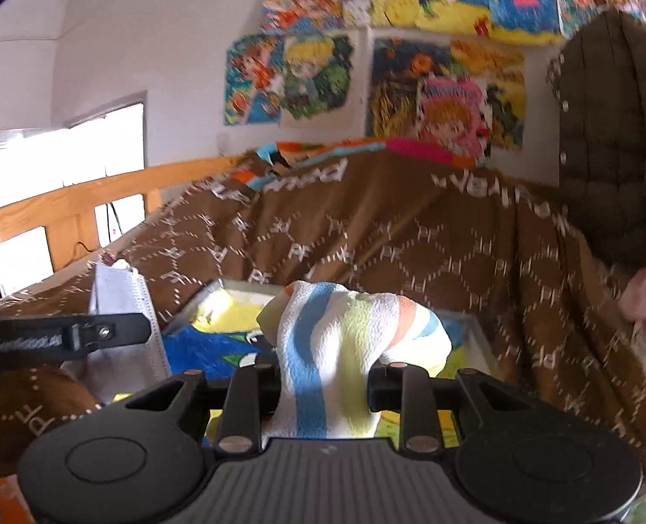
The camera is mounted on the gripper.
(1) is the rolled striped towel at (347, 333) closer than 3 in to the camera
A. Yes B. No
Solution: B
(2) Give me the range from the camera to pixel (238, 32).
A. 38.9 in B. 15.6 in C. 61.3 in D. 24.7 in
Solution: A
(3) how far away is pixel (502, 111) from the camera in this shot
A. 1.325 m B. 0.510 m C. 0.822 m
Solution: C
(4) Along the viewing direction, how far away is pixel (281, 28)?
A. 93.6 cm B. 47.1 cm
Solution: A
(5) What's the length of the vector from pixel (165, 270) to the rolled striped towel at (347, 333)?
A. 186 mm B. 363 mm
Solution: B
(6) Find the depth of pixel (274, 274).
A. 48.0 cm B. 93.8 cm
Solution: A
